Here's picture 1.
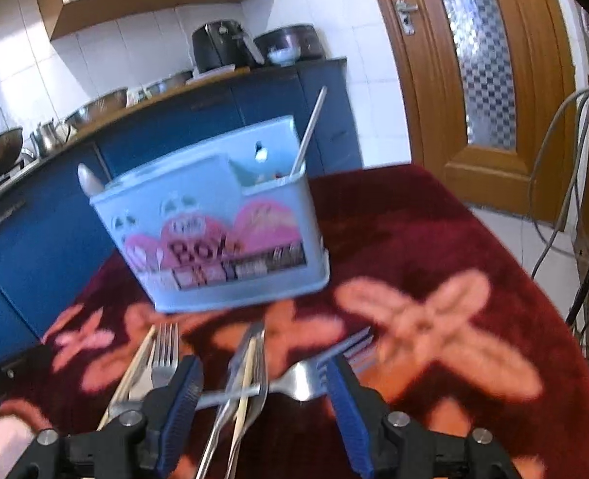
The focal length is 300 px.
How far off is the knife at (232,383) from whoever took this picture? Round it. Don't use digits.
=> eighteen centimetres
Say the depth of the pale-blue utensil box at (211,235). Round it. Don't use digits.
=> twenty-three centimetres
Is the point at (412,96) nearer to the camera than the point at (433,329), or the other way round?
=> the point at (433,329)
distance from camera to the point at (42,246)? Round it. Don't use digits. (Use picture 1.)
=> fifty centimetres
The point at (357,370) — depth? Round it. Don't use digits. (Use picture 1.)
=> seventeen centimetres
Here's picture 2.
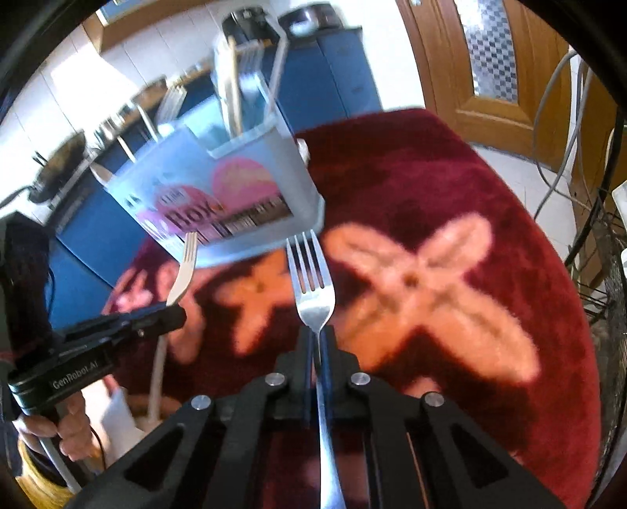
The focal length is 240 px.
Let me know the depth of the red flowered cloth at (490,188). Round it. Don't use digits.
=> seventeen centimetres
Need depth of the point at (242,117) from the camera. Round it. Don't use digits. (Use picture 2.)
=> seventeen centimetres
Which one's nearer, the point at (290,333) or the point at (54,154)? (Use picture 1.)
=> the point at (290,333)
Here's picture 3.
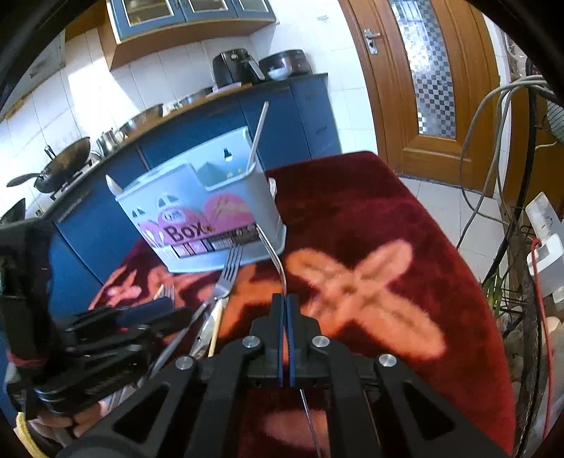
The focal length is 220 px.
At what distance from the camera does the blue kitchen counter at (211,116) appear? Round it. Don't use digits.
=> seventy-one centimetres
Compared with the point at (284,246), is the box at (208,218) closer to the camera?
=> yes
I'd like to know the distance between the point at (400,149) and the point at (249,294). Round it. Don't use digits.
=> one hundred forty-five centimetres
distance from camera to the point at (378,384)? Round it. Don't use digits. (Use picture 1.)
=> sixteen centimetres
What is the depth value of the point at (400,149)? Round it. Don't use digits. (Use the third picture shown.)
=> one hundred nineteen centimetres
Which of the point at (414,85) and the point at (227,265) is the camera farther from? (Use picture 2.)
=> the point at (414,85)
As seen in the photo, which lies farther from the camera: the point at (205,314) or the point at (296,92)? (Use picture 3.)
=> the point at (296,92)
